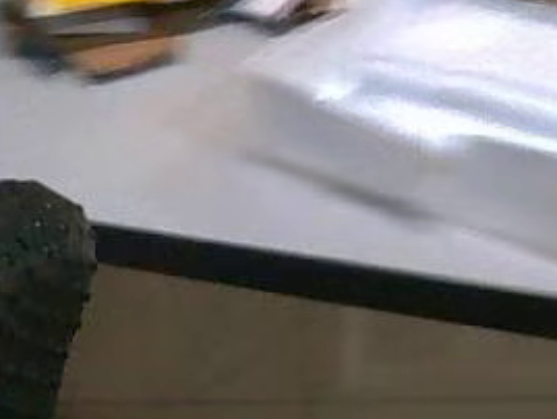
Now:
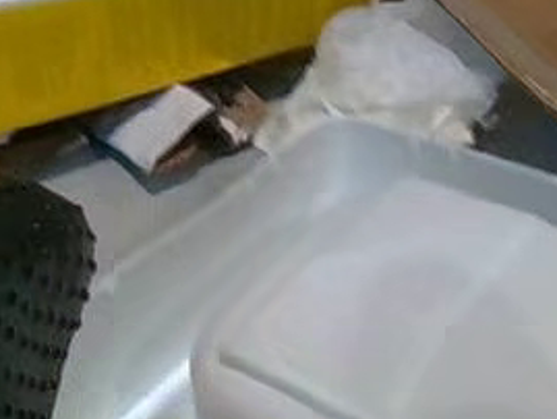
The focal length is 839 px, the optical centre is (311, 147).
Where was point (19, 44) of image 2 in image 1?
out of view
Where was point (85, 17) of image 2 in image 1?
out of view
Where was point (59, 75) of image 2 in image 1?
out of view
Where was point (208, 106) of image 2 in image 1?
out of view
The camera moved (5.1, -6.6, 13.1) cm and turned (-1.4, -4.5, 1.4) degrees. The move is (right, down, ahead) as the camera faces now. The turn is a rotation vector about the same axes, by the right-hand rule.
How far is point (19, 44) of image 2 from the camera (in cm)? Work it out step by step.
Same point in image 1: out of view, so can't triangulate
Depth by eye ~ 19.9 cm
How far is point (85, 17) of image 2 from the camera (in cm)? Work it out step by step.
Same point in image 1: out of view, so can't triangulate
Depth by eye ~ 20.5 cm
